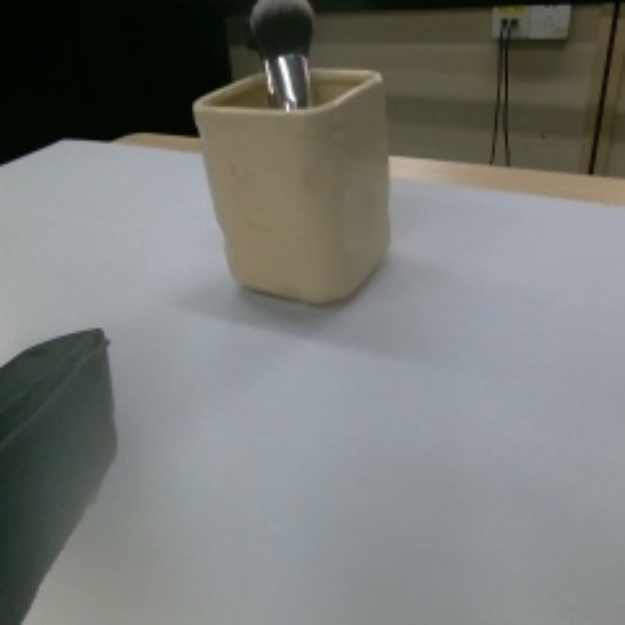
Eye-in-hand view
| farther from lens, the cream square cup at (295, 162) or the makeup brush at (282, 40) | makeup brush |
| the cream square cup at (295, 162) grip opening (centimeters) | 9.4 |
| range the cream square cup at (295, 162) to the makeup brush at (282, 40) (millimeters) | 89 |
